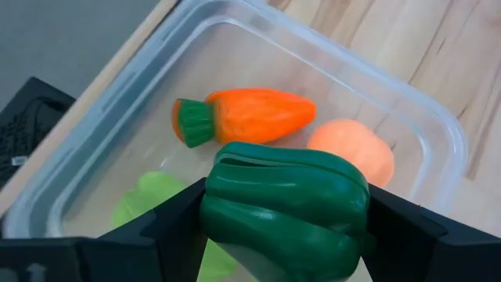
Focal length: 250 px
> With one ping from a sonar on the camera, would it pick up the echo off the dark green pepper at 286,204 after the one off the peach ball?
no
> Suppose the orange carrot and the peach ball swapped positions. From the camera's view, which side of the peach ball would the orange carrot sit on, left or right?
right
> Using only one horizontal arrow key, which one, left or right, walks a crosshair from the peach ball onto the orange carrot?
left
